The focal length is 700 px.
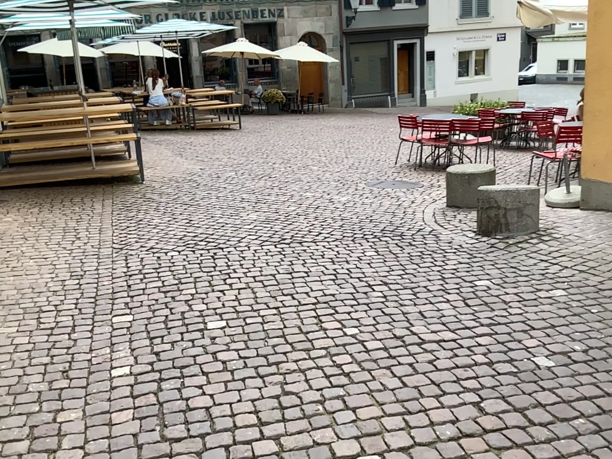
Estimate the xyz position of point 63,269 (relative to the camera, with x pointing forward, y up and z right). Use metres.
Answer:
(5.00, -0.28, -1.72)

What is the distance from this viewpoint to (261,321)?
3.91 m

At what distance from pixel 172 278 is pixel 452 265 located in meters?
1.93

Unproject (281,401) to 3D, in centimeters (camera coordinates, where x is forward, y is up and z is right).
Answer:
(298, -73, -11)

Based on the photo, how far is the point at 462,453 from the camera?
2.52 m

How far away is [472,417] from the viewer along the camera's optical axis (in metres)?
2.77

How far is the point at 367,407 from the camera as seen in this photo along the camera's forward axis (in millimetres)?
2890

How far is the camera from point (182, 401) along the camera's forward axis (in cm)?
303

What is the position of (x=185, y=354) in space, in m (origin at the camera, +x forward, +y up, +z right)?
(3.51, -0.63, -0.60)

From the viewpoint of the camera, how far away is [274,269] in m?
4.89

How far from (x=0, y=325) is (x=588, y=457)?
3.14 meters

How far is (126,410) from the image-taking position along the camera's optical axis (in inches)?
117

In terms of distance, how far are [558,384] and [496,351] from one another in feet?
1.38

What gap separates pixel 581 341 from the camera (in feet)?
11.4

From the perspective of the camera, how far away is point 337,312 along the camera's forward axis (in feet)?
13.2
